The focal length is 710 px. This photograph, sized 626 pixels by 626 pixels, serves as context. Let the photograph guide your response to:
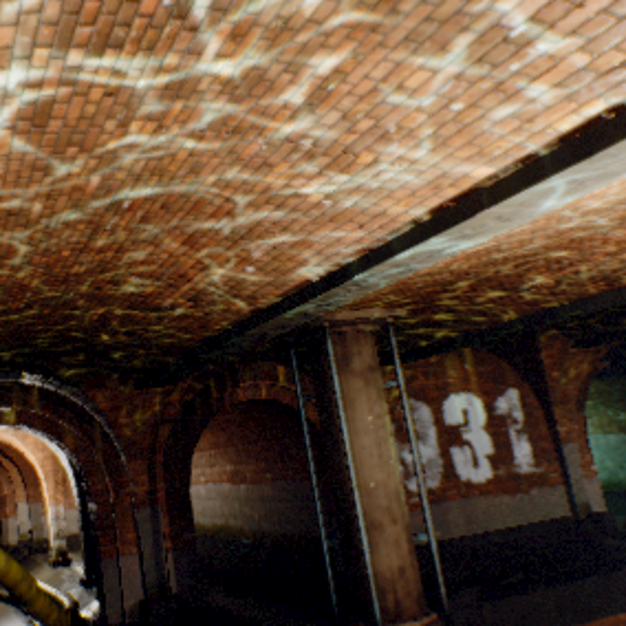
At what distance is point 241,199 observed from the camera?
16.0 ft

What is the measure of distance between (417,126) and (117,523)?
1028cm

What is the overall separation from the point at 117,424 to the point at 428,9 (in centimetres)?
1035

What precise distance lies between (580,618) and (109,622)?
27.4ft

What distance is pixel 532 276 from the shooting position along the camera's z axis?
31.7 feet

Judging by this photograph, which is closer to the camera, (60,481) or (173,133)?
(173,133)

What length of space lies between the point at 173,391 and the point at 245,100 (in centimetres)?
936

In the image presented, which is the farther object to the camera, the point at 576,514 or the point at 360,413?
the point at 576,514

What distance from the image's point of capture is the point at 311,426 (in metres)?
14.9

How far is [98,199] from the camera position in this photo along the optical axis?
4.53 m

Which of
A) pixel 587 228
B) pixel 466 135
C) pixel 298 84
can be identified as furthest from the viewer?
pixel 587 228

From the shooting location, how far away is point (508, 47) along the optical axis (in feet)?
11.2

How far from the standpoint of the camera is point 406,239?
5.45 metres

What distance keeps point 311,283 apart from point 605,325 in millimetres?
10723

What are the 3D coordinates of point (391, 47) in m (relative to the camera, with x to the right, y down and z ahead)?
(0.33, -1.22, 3.36)

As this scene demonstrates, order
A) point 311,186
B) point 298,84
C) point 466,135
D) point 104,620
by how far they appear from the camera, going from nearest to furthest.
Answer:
point 298,84 → point 466,135 → point 311,186 → point 104,620

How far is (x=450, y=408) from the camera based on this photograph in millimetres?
16520

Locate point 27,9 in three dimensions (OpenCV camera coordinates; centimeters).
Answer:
(-108, -115, 250)

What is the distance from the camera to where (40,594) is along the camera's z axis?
11.1 metres

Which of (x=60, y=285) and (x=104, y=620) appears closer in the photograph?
(x=60, y=285)

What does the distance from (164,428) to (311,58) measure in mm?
10223

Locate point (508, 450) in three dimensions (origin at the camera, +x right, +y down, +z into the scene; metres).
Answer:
(4.13, 3.06, 17.00)

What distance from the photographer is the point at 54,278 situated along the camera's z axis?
614 centimetres
